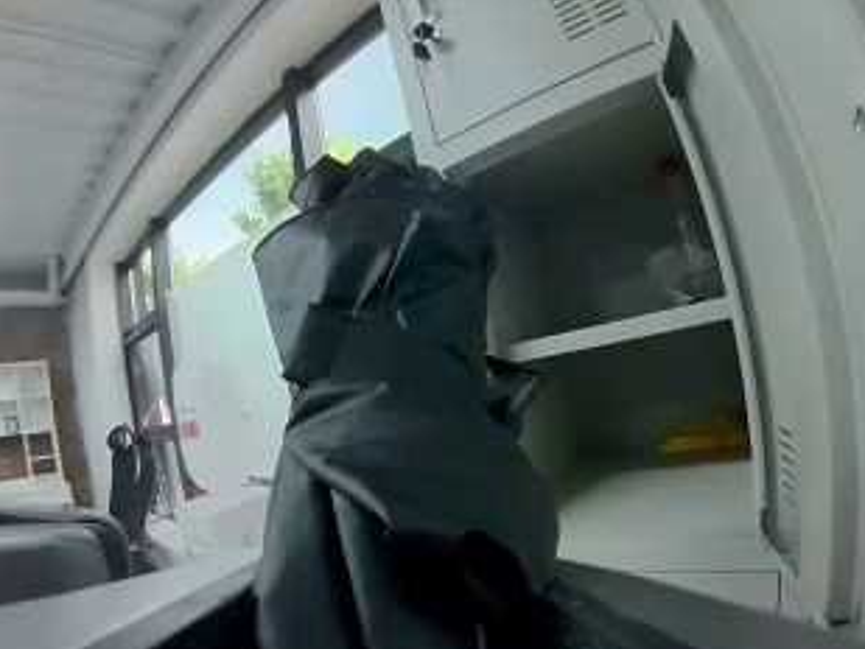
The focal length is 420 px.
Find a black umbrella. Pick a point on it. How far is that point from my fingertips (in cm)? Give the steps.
Where the fingertips would meet: at (372, 534), depth ≈ 10.7 cm
Black umbrella: at (412, 530), depth ≈ 7.4 cm
Ahead = object depth - fingertip depth = 7.4 - 10.7 = -3.3 cm
Right of the fingertips ≈ 1.0 cm
Down from the fingertips ≈ -1.7 cm
Straight-line distance = √(ahead² + right² + down²) = √((-3.3)² + 1.0² + (-1.7)²) = 3.8 cm
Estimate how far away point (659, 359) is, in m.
0.659
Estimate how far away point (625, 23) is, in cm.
31.7
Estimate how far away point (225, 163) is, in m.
2.134
